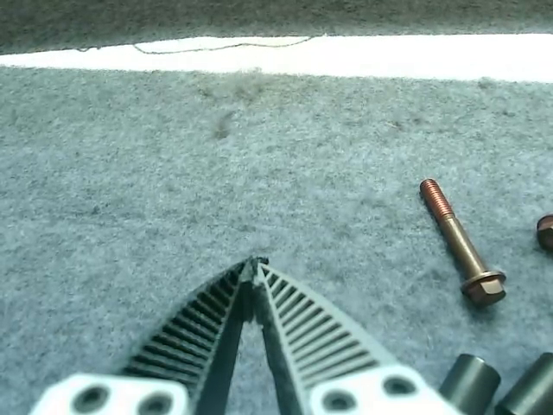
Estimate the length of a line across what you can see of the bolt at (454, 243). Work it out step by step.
Real span ≈ 6.7 cm
Opposite edges: (424, 202), (496, 301)
Span in pixels = sqrt((496 - 424)^2 + (301 - 202)^2) = 122 px
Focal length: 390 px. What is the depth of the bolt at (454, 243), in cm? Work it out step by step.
Depth = focal length * real span / span in pixels = 390 * 6.7 / 122 = 21.4 cm
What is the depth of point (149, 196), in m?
0.243
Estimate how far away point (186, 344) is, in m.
0.088
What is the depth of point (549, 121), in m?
0.257
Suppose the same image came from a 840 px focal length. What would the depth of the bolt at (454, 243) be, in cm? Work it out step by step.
Depth = focal length * real span / span in pixels = 840 * 6.7 / 122 = 46.1 cm
